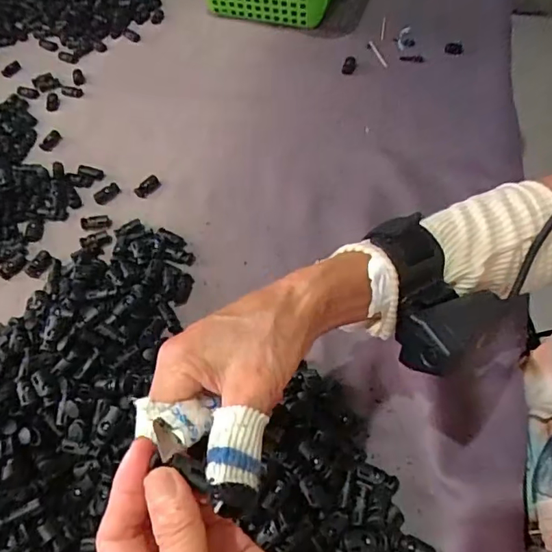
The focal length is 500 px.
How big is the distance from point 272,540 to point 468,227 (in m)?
0.232

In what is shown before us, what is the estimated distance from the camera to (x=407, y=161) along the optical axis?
1.822 feet

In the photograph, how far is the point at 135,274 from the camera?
43.6 centimetres

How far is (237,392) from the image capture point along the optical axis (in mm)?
235

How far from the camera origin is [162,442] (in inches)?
8.84

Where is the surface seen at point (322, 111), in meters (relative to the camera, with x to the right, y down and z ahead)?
(0.054, -0.195, 0.587)

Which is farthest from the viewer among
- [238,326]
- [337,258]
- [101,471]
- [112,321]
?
[112,321]

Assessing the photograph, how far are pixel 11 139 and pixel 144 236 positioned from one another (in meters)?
0.231

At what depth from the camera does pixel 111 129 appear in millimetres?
579

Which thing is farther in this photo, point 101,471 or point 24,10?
point 24,10

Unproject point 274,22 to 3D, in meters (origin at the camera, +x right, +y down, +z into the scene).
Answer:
(-0.002, -0.369, 0.708)

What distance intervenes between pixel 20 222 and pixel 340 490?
0.389 meters

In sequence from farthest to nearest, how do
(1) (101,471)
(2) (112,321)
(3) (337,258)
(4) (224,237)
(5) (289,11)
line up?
(5) (289,11) → (4) (224,237) → (2) (112,321) → (1) (101,471) → (3) (337,258)

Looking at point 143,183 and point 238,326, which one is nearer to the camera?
point 238,326

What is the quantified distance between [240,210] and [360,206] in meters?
0.125

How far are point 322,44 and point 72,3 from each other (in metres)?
0.376

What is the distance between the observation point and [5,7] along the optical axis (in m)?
0.715

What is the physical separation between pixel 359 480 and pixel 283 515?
0.061 metres

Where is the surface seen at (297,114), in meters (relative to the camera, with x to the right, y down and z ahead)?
(0.025, -0.192, 0.582)

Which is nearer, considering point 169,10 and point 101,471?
point 101,471

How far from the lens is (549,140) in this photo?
76.20 inches

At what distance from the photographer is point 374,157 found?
1.842 ft

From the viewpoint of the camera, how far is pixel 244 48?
65.7 centimetres
